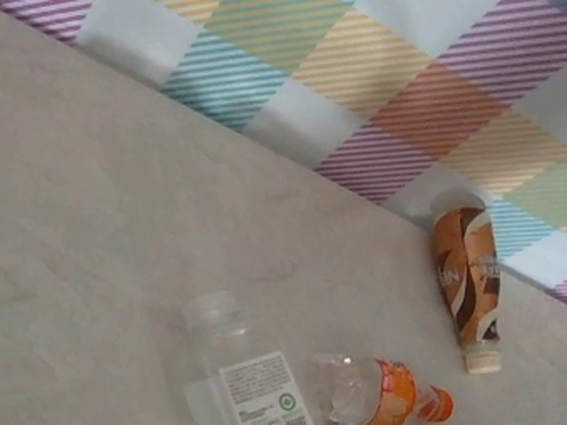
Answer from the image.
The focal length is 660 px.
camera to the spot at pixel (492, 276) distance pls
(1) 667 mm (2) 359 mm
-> 1
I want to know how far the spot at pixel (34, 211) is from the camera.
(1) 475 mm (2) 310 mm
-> 1
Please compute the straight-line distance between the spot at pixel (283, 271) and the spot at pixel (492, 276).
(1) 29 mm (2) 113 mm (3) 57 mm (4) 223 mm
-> 4
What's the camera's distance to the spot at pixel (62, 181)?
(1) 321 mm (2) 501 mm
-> 2
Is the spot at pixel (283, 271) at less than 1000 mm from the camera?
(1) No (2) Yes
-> 2
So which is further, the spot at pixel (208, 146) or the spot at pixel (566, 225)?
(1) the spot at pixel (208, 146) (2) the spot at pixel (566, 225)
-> 2
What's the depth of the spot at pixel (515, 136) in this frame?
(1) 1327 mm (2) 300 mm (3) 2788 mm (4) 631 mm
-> 4
